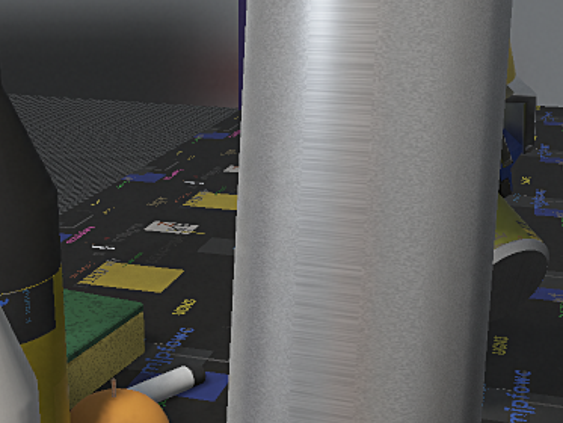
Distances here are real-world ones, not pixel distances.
> What distance separates pixel (245, 370) from pixel (275, 367)?
0.4 inches
> is the camera less than 70 inches away from pixel (526, 325)
Reply YES or NO.
YES
> From this vantage point, how far off is pixel (76, 387)?
25.3 inches
> Please tell me the depth of pixel (245, 370) as seen from the camera.
8.7 inches
> Give the depth of pixel (551, 183) relative to the camera.
47.6 inches
> Compute the norm of the vector from pixel (76, 387) to pixel (49, 404).
7.2 inches
> how far between pixel (492, 14) and pixel (551, 183)
41.0 inches
> How much distance separates the camera from pixel (275, 367)?
8.4 inches
